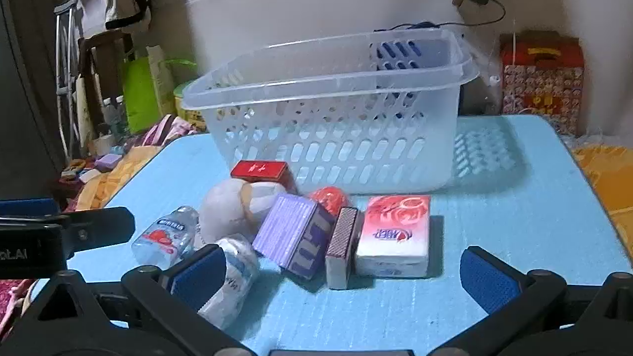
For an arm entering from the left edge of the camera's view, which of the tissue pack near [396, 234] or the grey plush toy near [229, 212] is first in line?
The grey plush toy.
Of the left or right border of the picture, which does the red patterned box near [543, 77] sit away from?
Left.
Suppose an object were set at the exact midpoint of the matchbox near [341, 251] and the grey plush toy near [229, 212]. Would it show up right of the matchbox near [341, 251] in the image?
No.
